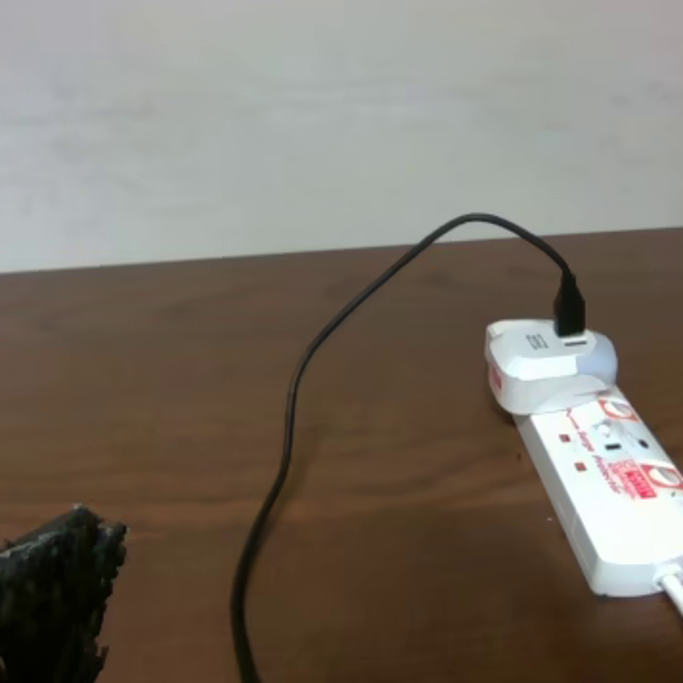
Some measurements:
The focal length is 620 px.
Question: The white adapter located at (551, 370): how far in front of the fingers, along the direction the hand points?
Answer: The forward distance from the fingertips along the tool axis to the white adapter located at (551, 370) is 227 millimetres.

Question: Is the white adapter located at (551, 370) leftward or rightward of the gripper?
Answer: Compared with the jaws, the white adapter located at (551, 370) is off to the right.

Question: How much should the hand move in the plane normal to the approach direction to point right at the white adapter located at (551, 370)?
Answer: Aligning the claw with the white adapter located at (551, 370) in the gripper's frame takes 81 millimetres to the right and 86 millimetres down.

